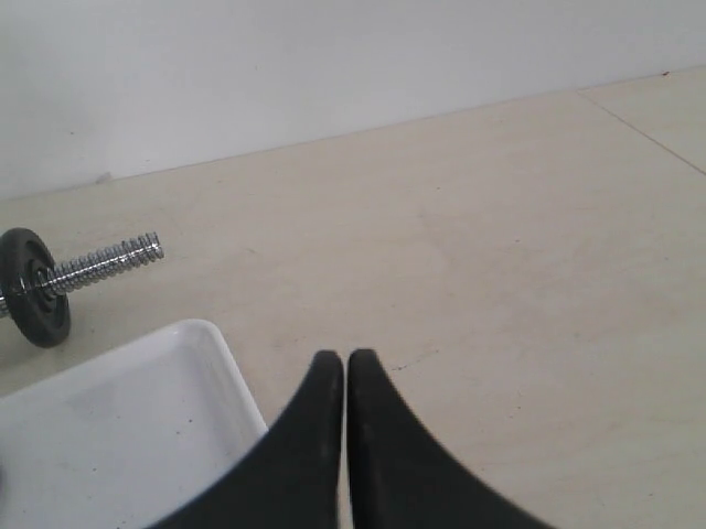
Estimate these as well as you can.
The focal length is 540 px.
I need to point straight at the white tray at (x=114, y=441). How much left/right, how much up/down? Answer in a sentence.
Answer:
Aiming the tool tip at the white tray without moving forward requires 14.5 cm to the left and 16.4 cm down.
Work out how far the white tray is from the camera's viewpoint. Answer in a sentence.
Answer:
As far as I can tell, the white tray is 34.2 cm from the camera.
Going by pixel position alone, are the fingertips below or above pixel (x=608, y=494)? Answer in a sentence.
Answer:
In the image, the fingertips are above pixel (x=608, y=494).
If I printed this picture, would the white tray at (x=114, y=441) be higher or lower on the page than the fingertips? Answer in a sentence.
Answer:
The white tray at (x=114, y=441) is lower in the picture.
